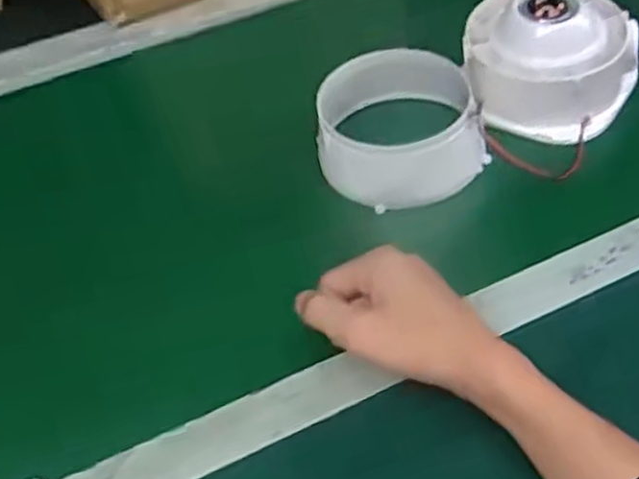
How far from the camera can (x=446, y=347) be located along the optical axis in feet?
1.328

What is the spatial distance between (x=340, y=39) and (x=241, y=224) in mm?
259

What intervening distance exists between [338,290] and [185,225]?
204 millimetres

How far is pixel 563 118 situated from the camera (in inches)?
23.23

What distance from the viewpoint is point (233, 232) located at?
631 mm

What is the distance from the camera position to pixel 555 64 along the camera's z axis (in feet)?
1.906

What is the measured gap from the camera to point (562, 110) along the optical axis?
0.589m

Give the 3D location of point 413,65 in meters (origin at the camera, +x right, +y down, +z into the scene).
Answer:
(0.074, -0.129, 0.606)

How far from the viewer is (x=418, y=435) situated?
15.54 inches

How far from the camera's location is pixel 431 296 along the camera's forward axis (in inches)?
16.98

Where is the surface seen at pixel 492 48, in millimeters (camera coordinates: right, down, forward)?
(135, -147, 607)

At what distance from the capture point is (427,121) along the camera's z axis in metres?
0.619

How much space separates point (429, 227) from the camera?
2.210 ft

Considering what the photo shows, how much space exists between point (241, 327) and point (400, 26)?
383 millimetres

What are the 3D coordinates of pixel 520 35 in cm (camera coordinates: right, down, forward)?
(15.5, -15.6, 59.9)

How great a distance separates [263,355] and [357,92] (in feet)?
0.699

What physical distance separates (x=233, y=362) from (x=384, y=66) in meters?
0.252

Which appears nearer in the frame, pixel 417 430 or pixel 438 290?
pixel 417 430

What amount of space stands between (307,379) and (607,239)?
223 mm
